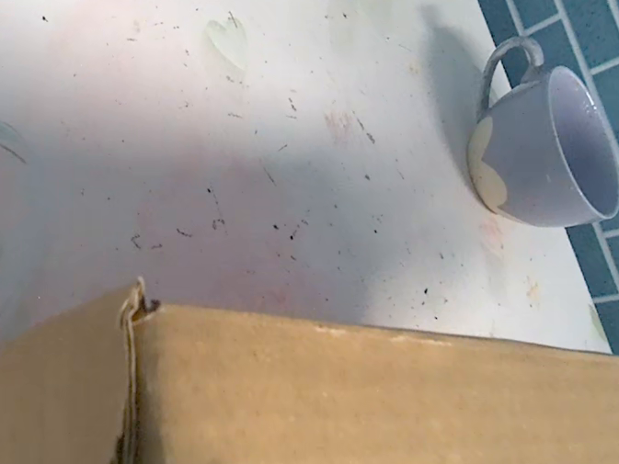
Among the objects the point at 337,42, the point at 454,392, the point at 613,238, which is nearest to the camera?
the point at 454,392

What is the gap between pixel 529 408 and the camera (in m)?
0.177

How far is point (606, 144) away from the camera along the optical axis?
594 millimetres

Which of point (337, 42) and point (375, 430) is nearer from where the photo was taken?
point (375, 430)

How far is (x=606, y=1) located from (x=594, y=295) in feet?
0.951

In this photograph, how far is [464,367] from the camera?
0.157 meters

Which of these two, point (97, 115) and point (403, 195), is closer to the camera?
point (97, 115)

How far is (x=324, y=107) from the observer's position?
17.26 inches

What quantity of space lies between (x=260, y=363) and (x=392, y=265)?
35.2 cm

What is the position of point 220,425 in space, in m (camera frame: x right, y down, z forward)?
(-0.014, 0.027, 0.092)

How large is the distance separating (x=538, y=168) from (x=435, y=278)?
114mm

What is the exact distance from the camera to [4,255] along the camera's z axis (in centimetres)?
23.8

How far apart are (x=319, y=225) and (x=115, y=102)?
15.5cm

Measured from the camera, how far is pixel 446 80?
1.931ft

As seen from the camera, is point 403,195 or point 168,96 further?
point 403,195

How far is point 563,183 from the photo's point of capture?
20.28 inches

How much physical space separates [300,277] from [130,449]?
294mm

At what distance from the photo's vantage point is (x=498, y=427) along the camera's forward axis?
160 millimetres

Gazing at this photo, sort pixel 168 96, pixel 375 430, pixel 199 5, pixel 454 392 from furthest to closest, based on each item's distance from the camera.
1. pixel 199 5
2. pixel 168 96
3. pixel 454 392
4. pixel 375 430

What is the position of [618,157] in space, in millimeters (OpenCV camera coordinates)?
(301, -71, 723)

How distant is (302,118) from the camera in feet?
1.369

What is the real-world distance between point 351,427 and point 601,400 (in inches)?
5.16

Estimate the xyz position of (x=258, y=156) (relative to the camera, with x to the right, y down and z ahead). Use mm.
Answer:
(-35, -41, 375)
